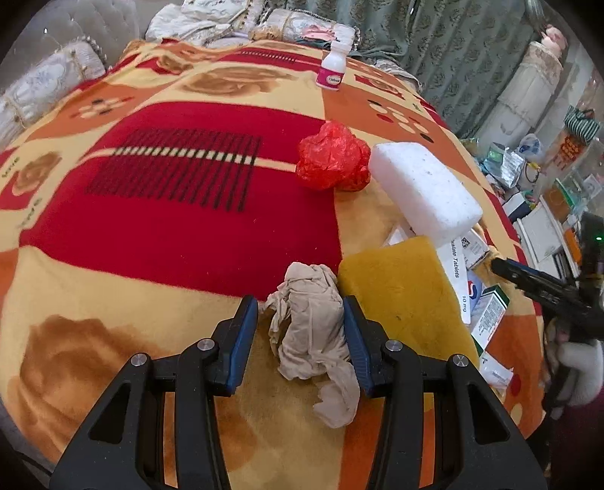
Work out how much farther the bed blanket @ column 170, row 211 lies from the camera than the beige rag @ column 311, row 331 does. From the viewpoint, the bed blanket @ column 170, row 211 is farther than the beige rag @ column 311, row 331 by approximately 1.9 in.
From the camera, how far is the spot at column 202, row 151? The distance between the lens and the spot at column 202, row 151 is 7.6 in.
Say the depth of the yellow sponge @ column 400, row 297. In this image, the depth of the yellow sponge @ column 400, row 297 is roughly 4.3 in.
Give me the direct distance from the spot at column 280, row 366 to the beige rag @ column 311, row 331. In the real scene, the spot at column 280, row 366 and the beige rag @ column 311, row 331 are separated by 1.1 in, point to point.
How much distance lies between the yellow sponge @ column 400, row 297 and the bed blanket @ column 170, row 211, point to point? The estimated distance from the bed blanket @ column 170, row 211 to the yellow sponge @ column 400, row 297 is 6.3 in.
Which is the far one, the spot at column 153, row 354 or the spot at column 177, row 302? In this photo, of the spot at column 153, row 354 and the spot at column 177, row 302, the more distant one is the spot at column 177, row 302.
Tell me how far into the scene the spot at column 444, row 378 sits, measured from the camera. Seen from the camera, the spot at column 444, row 378 lies at a depth of 2.5 in.
